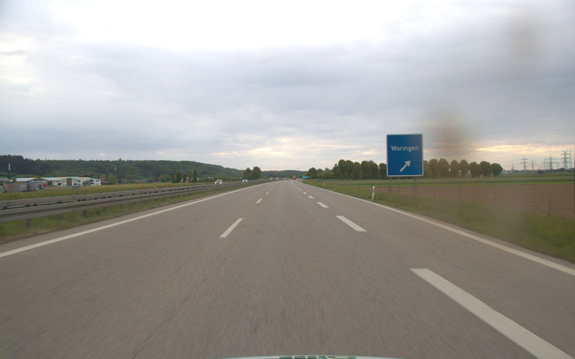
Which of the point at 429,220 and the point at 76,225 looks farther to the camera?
the point at 429,220

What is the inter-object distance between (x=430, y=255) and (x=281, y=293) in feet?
14.3

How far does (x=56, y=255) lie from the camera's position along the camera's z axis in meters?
9.58

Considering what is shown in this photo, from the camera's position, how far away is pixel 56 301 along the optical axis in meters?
6.04

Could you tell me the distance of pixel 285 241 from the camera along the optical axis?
39.4 ft

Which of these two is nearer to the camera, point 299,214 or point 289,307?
point 289,307

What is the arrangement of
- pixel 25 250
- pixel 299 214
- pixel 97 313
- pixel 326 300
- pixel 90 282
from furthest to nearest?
pixel 299 214
pixel 25 250
pixel 90 282
pixel 326 300
pixel 97 313

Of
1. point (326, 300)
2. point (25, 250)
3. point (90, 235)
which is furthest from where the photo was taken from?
point (90, 235)

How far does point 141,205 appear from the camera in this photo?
79.8ft

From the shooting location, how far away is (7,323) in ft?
16.8

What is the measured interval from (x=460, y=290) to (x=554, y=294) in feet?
4.02

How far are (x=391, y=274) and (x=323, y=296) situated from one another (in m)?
2.06

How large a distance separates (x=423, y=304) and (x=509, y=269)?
3215mm

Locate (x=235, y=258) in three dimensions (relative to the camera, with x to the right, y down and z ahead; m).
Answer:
(-1.08, 1.51, 9.28)

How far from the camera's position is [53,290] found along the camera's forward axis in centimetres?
661

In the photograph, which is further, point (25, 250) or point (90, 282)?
point (25, 250)

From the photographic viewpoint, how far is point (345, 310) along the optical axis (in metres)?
5.67

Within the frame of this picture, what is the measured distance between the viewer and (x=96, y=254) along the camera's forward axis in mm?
9727

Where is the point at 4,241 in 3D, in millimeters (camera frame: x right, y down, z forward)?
(-6817, 1478, 11454)

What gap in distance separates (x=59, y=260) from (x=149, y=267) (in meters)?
1.99

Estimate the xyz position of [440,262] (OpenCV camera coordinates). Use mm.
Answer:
(2745, 1527, 8974)

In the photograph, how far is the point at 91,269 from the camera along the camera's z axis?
26.5 ft

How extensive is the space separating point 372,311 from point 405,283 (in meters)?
1.73
